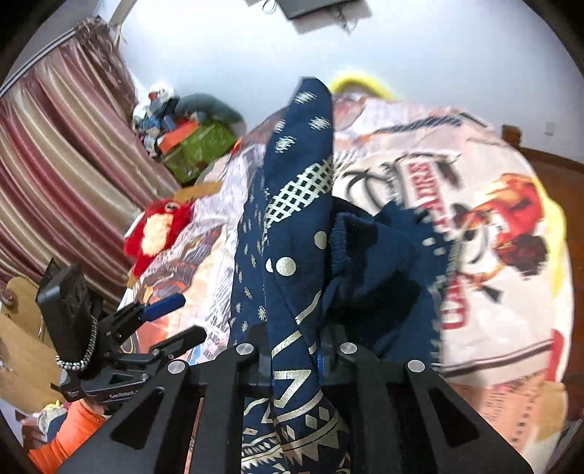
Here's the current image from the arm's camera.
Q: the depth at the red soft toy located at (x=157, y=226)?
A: roughly 0.611 m
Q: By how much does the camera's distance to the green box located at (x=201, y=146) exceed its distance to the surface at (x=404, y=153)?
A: roughly 1.035 m
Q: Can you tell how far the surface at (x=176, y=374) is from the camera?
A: roughly 0.062 m
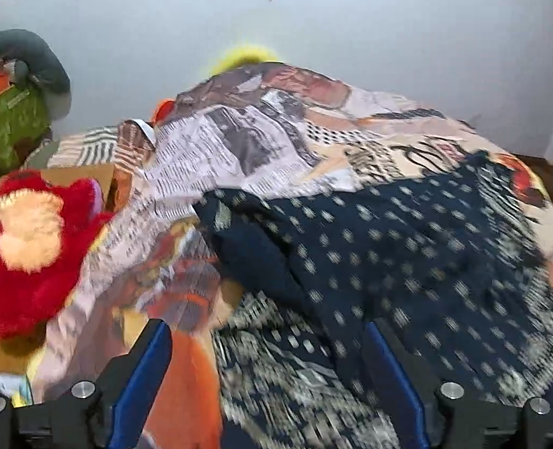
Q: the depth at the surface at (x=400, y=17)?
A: roughly 1.221 m
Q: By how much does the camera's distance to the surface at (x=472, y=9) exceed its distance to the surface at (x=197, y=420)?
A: roughly 0.927 m
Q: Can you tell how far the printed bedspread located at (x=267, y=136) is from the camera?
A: roughly 0.572 m
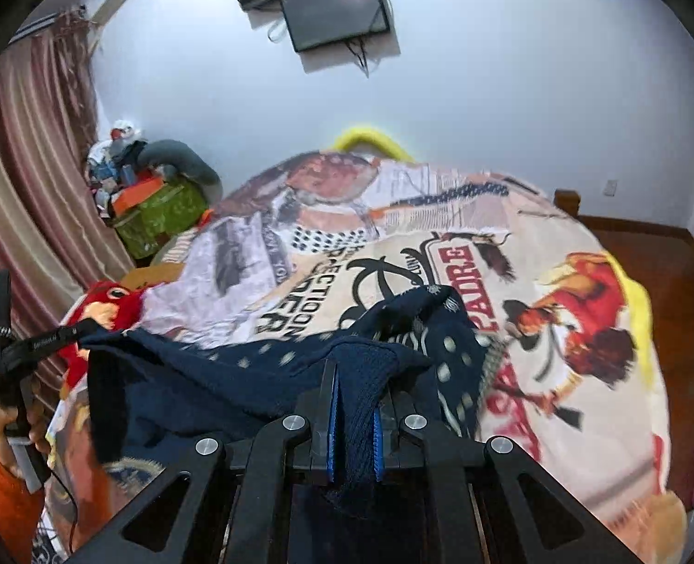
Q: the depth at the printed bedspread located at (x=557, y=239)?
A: roughly 0.290 m
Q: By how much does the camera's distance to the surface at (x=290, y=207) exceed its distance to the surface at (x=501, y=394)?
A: roughly 0.302 m
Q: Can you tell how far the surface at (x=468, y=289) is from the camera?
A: roughly 0.271 m
